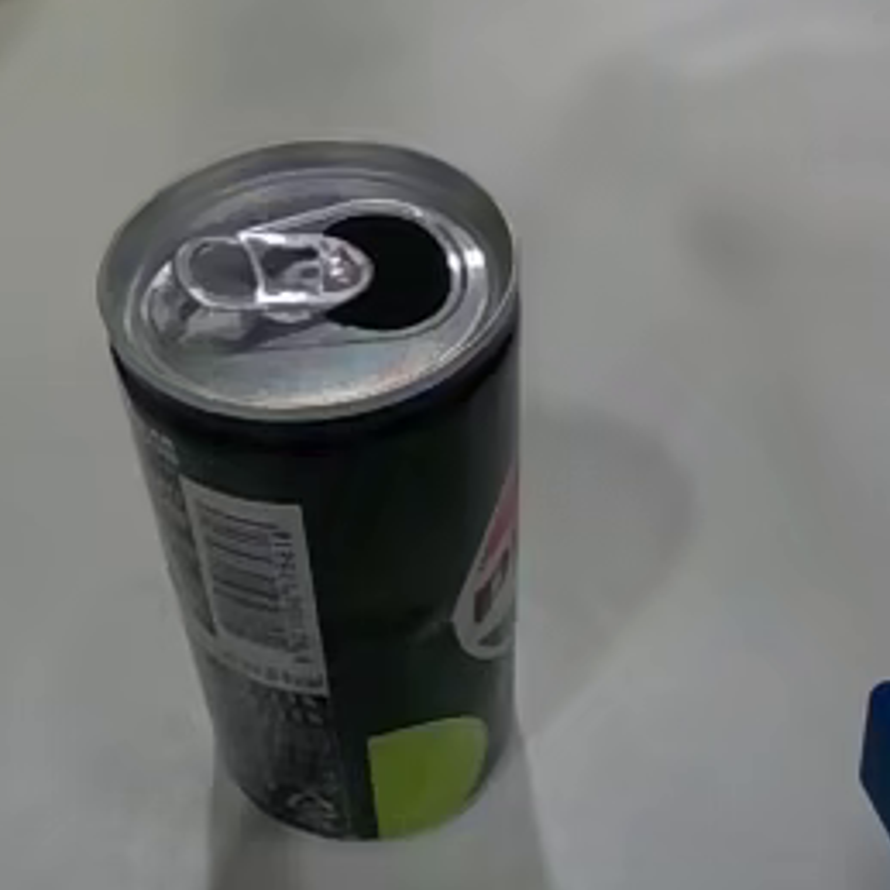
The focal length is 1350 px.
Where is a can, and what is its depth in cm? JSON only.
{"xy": [324, 396], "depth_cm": 15.4}
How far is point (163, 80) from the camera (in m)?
0.393
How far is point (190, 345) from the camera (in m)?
0.161
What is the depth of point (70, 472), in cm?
28.5
